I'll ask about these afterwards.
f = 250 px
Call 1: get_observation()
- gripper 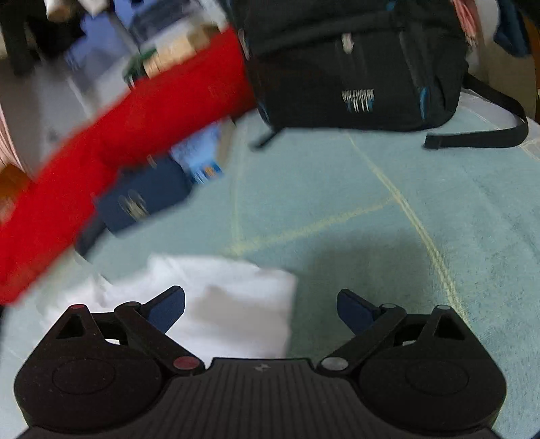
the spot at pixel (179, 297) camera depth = 12.0cm.
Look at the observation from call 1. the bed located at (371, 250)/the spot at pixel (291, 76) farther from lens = The spot at pixel (291, 76).
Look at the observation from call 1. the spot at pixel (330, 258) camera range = 18.5cm.
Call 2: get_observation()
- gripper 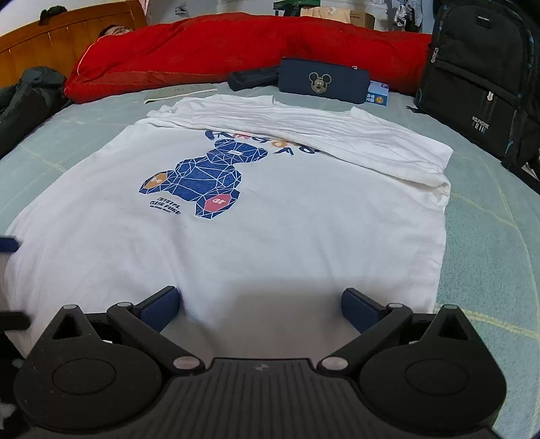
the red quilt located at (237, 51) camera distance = 57.2cm.
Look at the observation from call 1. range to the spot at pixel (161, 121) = 44.6cm.
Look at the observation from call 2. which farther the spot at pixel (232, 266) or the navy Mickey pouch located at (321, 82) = The navy Mickey pouch located at (321, 82).
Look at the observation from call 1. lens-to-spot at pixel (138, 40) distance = 156.9cm.
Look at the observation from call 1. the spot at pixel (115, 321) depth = 7.6cm.
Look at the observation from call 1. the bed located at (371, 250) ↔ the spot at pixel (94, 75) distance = 278.2cm.
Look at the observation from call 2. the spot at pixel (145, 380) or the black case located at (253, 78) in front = The spot at pixel (145, 380).
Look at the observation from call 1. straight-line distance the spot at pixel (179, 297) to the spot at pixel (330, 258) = 11.5cm.
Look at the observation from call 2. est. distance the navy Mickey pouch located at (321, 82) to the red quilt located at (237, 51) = 30.4cm.
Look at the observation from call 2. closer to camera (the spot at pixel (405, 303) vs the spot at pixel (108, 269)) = The spot at pixel (405, 303).
